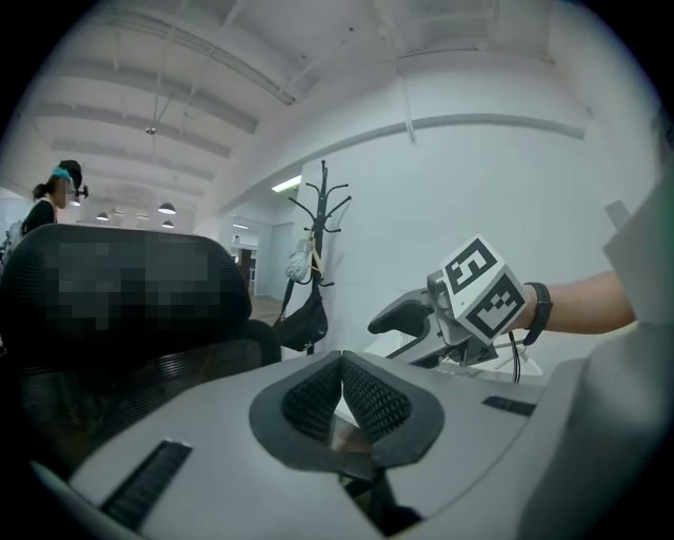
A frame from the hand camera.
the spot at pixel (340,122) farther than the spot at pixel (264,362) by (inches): 30.5
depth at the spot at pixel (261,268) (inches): 160.6
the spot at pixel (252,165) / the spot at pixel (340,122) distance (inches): 65.8
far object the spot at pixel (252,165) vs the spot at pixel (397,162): spot at pixel (252,165)
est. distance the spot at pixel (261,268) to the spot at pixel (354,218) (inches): 149.0
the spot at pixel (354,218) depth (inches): 41.1
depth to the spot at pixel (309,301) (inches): 31.0
